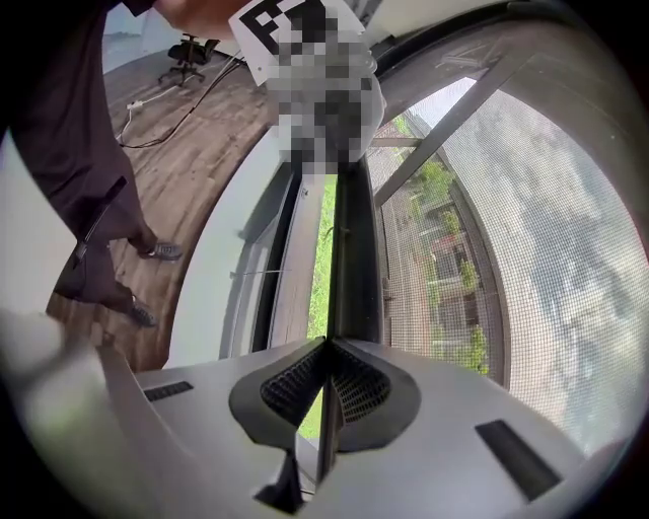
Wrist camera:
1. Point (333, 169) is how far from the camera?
Depth: 6.6 inches.
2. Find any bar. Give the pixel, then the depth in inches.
(356, 254), 5.0 inches
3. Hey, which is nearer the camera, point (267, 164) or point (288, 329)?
Closer: point (288, 329)
